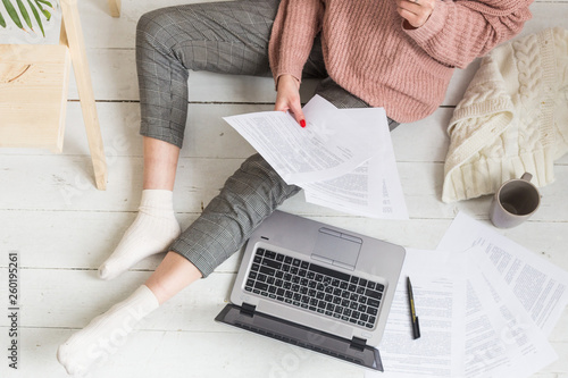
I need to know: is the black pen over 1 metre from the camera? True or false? true
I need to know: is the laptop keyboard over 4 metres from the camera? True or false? false
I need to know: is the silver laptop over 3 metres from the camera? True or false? false
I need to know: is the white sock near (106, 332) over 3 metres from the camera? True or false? false
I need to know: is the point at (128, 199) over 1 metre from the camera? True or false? true
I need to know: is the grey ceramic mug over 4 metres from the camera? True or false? false
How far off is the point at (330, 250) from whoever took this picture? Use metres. roughly 1.90 metres
